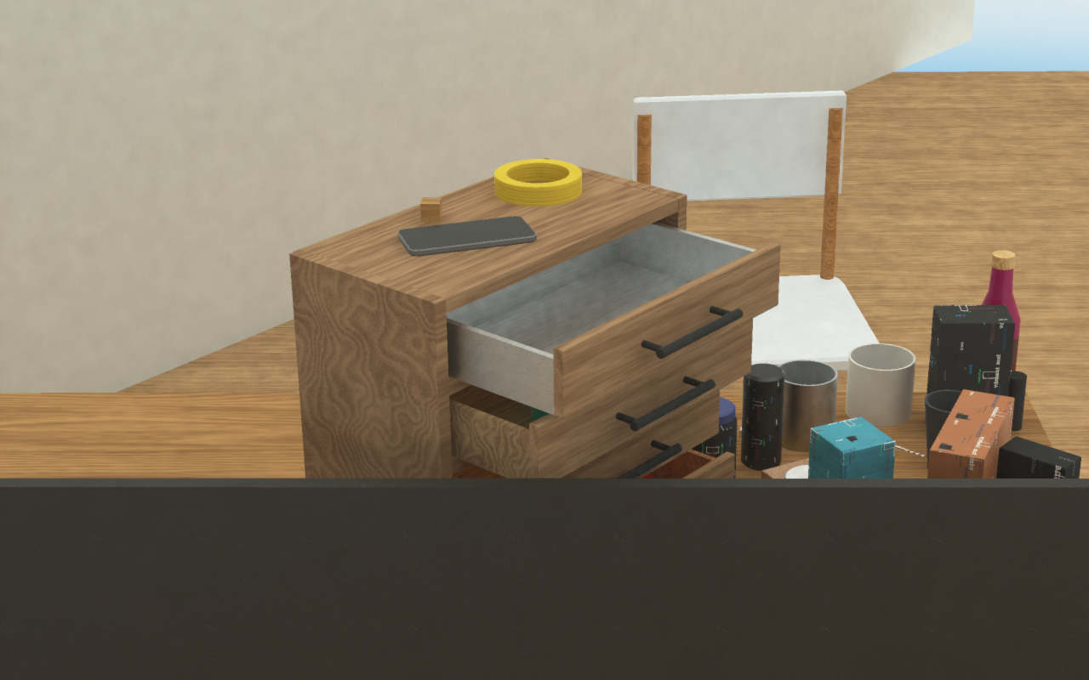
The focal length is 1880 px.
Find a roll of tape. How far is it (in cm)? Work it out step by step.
Pixel: (538, 193)
Opposite edges: (494, 182), (581, 182)
Size in pixels = 581 − 494 = 87 px
Real size ≈ 10.3 cm
Depth = focal length × real size ÷ size in pixels = 1880 × 10.3 ÷ 87 = 222.6 cm
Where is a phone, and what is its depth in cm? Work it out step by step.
Pixel: (466, 235)
Opposite edges: (401, 243), (531, 228)
Size in pixels = √((531 − 401)² + (243 − 228)²) = 131 px
Real size ≈ 14.9 cm
Depth = focal length × real size ÷ size in pixels = 1880 × 14.9 ÷ 131 = 213.8 cm
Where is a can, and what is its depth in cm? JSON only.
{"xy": [762, 416], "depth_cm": 242.5}
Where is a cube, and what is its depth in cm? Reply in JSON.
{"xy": [430, 209], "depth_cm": 217.5}
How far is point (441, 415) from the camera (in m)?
2.012
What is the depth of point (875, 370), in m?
2.543
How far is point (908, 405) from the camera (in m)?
2.579
